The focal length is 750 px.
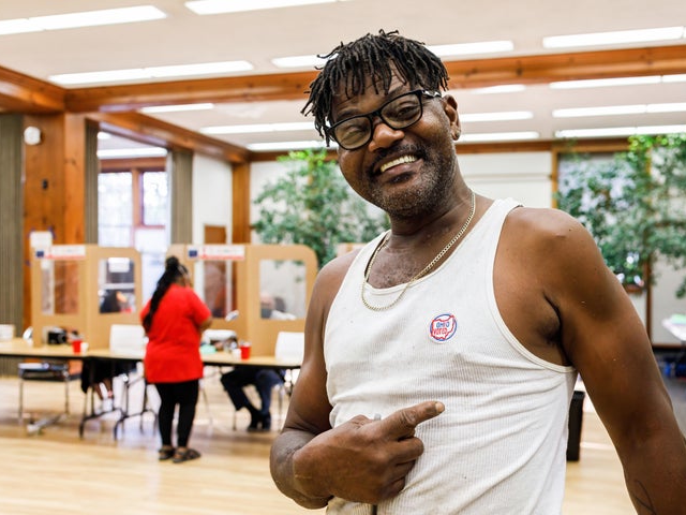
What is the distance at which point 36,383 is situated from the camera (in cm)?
877

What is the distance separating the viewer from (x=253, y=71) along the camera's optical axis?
7.41m

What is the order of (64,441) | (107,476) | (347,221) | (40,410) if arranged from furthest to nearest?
(347,221), (40,410), (64,441), (107,476)

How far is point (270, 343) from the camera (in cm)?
610

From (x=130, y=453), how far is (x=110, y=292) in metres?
1.84

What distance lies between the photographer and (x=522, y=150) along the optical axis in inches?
465

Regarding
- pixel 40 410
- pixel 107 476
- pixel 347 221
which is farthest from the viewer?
pixel 347 221

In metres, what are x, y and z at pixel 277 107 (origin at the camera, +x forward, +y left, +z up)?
(9.17, 0.81, 1.84)

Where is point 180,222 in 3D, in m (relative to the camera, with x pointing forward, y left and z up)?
(11.45, 2.49, 0.53)

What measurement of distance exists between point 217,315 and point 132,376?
3.29 m

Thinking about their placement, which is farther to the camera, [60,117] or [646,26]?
[60,117]

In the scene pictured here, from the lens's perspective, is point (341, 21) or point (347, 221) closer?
point (341, 21)

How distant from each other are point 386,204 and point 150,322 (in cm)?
467

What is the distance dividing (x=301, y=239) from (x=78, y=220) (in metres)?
3.15

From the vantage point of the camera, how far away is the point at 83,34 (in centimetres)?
613

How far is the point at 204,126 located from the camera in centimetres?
1052

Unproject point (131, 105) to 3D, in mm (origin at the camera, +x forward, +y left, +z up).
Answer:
(8143, 2310, 1656)

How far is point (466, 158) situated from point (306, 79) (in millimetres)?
5204

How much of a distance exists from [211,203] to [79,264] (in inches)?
226

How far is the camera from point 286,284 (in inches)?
249

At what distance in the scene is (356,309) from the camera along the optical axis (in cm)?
93

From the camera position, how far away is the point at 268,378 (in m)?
6.41

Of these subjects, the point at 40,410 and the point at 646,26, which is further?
the point at 40,410
